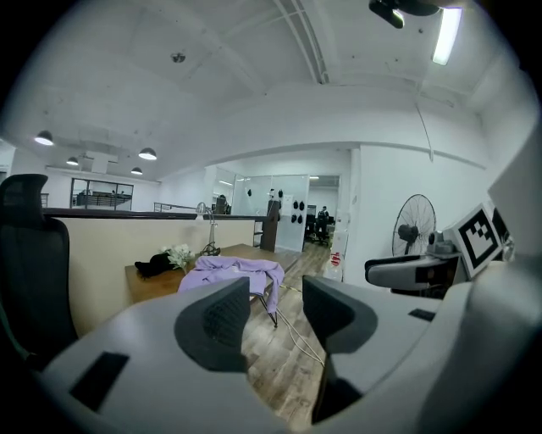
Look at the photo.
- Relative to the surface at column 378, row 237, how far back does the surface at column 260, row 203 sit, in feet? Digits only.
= 10.3
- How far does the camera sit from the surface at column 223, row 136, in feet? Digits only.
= 8.5
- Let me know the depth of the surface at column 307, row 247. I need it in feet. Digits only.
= 14.3
